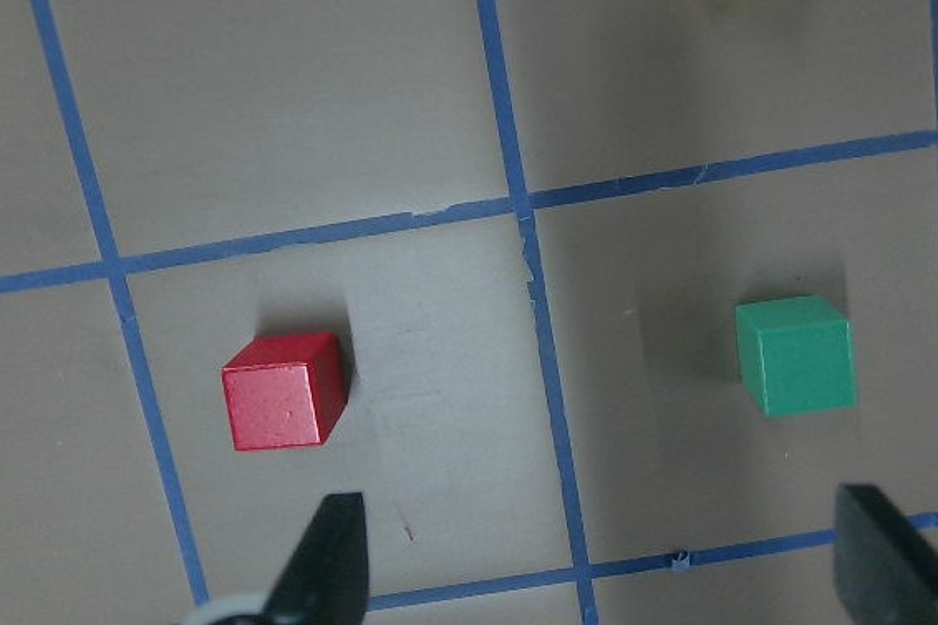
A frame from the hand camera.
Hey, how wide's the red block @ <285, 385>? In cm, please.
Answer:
6.6 cm.
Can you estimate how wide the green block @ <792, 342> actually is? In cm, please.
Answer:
5.9 cm.
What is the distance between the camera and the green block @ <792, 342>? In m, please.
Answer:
0.401 m.
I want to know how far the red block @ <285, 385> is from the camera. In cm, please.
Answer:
40.7 cm.
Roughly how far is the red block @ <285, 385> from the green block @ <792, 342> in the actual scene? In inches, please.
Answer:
10.5 in.
